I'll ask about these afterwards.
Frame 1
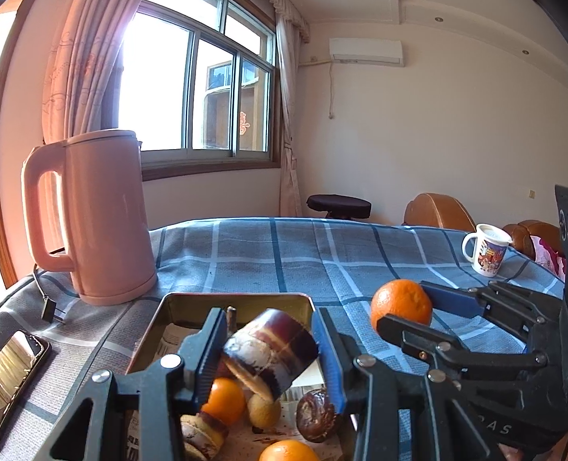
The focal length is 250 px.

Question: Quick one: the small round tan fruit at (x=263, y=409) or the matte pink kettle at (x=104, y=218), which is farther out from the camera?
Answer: the matte pink kettle

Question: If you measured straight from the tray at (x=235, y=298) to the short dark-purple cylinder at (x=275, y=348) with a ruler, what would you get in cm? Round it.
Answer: 16 cm

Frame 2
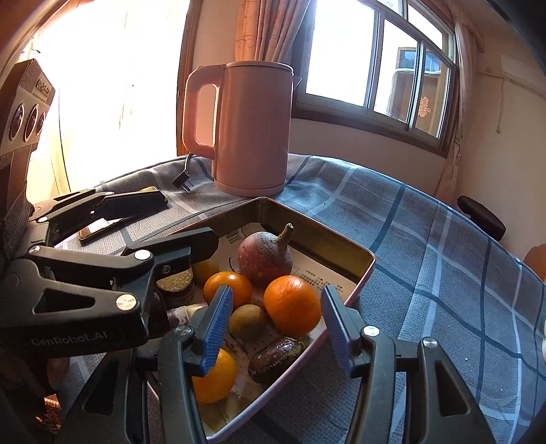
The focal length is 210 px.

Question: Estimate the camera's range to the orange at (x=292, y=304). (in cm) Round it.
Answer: 13 cm

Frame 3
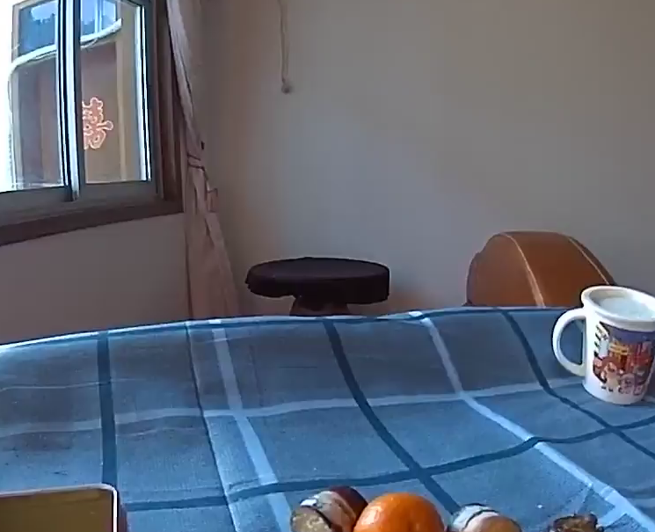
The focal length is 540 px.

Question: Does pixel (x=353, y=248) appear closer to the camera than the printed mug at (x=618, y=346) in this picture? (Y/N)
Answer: N

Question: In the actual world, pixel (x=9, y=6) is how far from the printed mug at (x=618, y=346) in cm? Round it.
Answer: 187 cm

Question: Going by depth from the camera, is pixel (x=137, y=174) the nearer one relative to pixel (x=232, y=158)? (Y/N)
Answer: Y

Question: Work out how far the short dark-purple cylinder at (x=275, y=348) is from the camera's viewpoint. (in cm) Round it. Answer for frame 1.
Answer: 9 cm

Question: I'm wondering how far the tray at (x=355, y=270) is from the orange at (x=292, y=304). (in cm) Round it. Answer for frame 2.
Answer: 10 cm

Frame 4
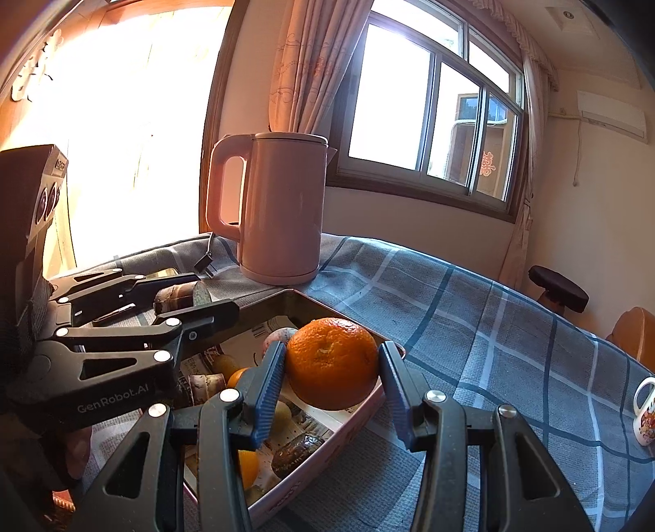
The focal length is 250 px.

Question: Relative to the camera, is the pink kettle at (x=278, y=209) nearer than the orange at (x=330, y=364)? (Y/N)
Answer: N

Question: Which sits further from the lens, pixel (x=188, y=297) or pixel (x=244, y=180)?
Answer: pixel (x=244, y=180)

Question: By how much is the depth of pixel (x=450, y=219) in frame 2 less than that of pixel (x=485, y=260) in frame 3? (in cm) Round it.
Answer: 164 cm

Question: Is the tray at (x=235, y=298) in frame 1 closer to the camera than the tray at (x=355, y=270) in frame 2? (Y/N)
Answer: N

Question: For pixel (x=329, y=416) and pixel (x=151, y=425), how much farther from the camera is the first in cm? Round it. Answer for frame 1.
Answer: 8 cm

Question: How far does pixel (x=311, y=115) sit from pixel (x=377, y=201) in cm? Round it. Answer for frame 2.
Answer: 91 cm

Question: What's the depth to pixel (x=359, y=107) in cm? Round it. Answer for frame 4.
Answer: 104 cm

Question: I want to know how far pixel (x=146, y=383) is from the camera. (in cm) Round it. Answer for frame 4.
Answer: 7 cm

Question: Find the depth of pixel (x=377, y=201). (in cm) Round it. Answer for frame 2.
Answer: 33 cm

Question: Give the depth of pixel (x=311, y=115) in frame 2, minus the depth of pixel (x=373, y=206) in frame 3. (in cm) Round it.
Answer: -161 cm

